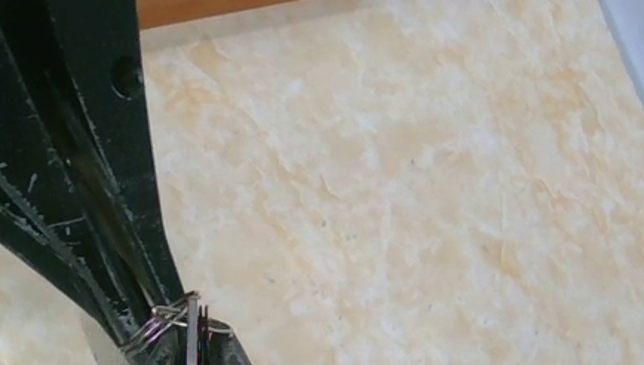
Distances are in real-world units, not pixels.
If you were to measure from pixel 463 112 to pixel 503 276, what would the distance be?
0.516 feet

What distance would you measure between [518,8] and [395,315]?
36.1cm

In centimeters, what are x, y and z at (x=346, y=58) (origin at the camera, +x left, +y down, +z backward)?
(-1.9, -10.9, -59.6)

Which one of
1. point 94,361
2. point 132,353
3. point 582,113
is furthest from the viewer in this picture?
point 582,113

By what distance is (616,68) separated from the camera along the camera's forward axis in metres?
0.749

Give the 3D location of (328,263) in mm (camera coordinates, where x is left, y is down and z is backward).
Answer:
(-4, 66, -525)

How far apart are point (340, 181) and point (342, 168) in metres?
0.012

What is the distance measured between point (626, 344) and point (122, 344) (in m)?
0.597

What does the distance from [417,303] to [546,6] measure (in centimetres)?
36.7

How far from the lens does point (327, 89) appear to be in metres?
0.577

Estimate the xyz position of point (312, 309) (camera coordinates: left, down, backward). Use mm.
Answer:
(9, 101, -507)

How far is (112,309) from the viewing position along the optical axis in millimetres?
151

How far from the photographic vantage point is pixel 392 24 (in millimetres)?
632

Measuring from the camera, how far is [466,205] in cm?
60.4

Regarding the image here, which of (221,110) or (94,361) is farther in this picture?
(221,110)

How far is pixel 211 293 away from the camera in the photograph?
474 mm

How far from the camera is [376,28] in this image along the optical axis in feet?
2.039

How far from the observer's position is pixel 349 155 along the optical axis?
1.859ft

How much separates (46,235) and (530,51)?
2.089 ft

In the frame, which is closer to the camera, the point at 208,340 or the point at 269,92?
the point at 208,340

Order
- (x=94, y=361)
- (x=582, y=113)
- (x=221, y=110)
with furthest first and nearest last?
(x=582, y=113)
(x=221, y=110)
(x=94, y=361)

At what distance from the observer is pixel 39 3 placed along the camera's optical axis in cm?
12.6

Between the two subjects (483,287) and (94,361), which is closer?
(94,361)
